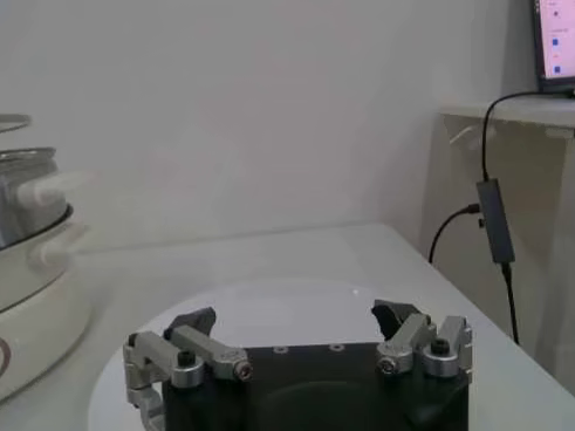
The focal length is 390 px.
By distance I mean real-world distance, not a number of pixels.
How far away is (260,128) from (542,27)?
1.617 feet

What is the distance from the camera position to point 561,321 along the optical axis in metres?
0.65

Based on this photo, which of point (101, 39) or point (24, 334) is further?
point (101, 39)

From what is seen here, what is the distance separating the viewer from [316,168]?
743mm

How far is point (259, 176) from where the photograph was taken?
0.74 meters

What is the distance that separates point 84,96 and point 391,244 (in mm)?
598

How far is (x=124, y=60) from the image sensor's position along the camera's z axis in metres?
0.65

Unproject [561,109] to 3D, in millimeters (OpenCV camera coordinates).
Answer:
(323, -125, 464)

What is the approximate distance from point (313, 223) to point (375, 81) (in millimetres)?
288

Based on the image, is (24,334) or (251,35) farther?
(251,35)

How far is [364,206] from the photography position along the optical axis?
2.553 ft

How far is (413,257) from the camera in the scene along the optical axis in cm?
62.3

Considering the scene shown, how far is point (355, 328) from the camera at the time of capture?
43.4cm

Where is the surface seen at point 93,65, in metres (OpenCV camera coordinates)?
(-0.334, -0.258, 0.651)

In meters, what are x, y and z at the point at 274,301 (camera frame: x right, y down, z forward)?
(-0.017, 0.108, 0.483)

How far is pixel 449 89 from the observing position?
0.72 meters

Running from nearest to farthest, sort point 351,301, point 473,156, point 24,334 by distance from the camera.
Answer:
point 24,334
point 351,301
point 473,156

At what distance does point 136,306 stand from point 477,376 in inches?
16.41

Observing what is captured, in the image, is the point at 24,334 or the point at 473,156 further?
the point at 473,156

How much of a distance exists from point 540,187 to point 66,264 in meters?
0.73

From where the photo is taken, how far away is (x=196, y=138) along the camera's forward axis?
0.70 meters

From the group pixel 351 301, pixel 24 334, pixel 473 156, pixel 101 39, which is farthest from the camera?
pixel 473 156

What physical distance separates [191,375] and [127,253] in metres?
0.64
